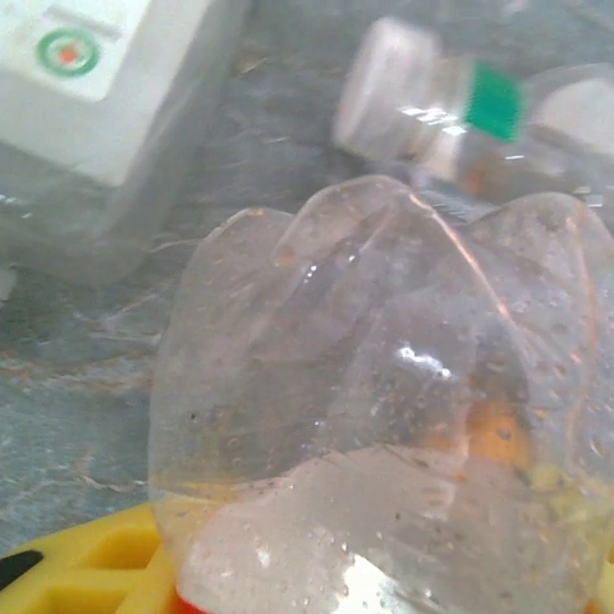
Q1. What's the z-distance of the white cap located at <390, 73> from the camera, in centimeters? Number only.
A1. 14

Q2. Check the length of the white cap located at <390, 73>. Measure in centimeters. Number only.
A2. 4

